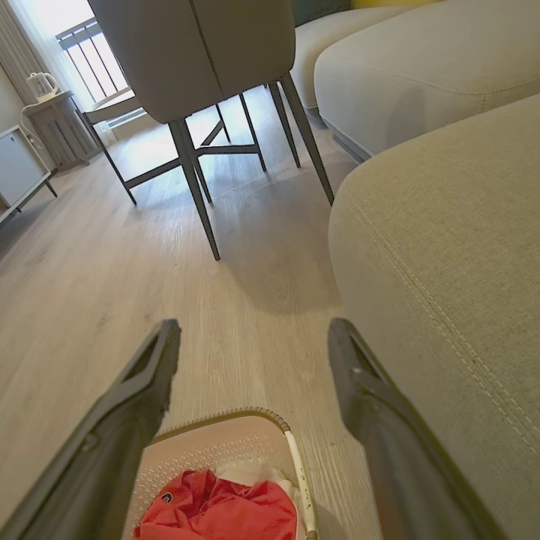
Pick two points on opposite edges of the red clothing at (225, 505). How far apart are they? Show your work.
Real size ≈ 19.2 cm
Edge pixels: (151, 505), (293, 505)
Size in pixels = 293 - 151 = 142 px
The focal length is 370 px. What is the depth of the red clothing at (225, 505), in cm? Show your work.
Depth = focal length * real size / size in pixels = 370 * 19.2 / 142 = 50.0 cm
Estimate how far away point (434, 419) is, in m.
0.281
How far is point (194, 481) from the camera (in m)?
0.531
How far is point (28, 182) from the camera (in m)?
2.404
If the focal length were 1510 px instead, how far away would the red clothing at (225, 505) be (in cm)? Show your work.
Depth = focal length * real size / size in pixels = 1510 * 19.2 / 142 = 204.2 cm
